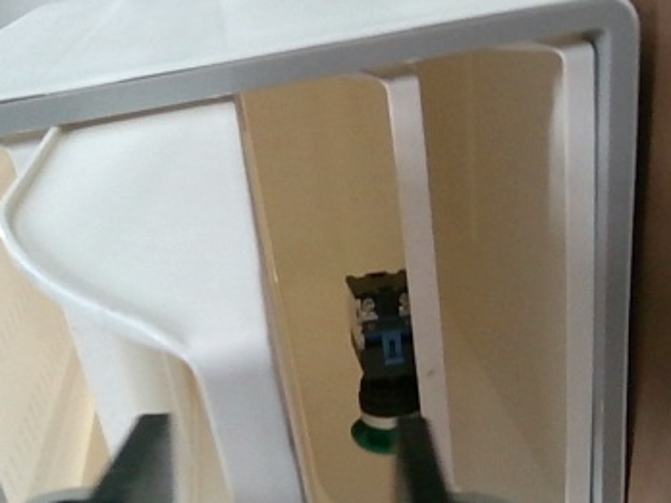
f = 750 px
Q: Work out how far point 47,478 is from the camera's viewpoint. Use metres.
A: 0.358 metres.
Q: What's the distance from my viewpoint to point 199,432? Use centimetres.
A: 28.2 centimetres.
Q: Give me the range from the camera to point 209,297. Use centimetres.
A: 13.9 centimetres.
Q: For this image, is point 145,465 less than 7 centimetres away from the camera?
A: No.
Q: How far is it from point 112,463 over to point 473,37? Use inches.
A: 7.2 inches.
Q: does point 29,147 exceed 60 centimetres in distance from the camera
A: No.
